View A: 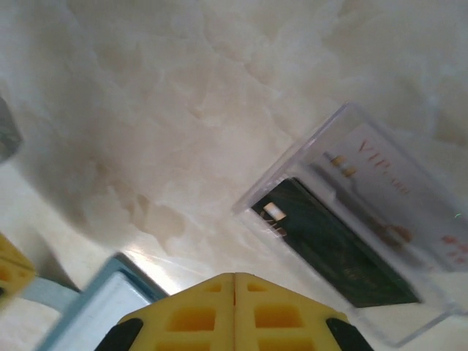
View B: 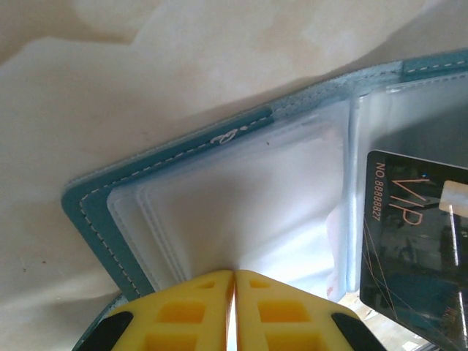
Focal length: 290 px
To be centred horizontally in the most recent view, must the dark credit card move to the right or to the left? left
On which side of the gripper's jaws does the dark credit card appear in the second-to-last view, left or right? right
